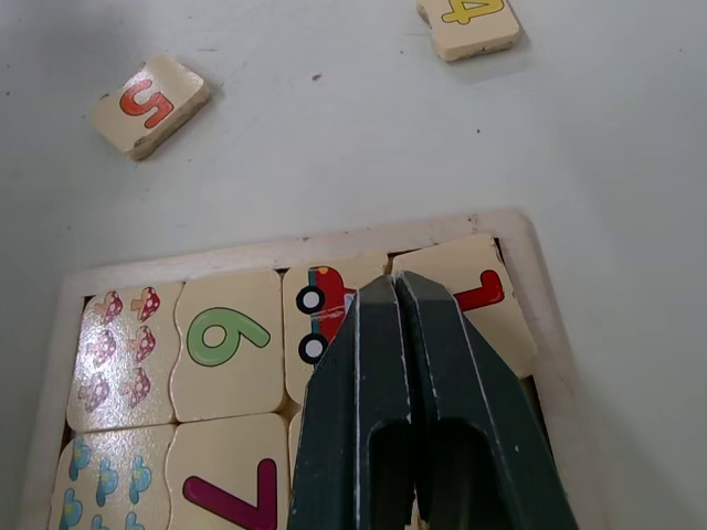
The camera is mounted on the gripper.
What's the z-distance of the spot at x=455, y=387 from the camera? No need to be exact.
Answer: The photo places the spot at x=455, y=387 at a depth of 6 cm.
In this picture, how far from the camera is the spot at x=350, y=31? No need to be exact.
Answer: The depth of the spot at x=350, y=31 is 15 cm.
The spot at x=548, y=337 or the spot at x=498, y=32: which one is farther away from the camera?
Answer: Of the spot at x=548, y=337 and the spot at x=498, y=32, the one with the larger depth is the spot at x=498, y=32.
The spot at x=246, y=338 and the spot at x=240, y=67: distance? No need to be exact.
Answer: Between the spot at x=246, y=338 and the spot at x=240, y=67, the distance is 10 cm.
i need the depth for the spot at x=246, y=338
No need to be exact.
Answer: The distance between the camera and the spot at x=246, y=338 comes out to 10 cm.
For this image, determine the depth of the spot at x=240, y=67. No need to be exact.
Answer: The spot at x=240, y=67 appears at a camera distance of 15 cm.
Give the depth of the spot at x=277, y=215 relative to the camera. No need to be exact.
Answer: From the viewpoint of this photo, the spot at x=277, y=215 is 12 cm away.
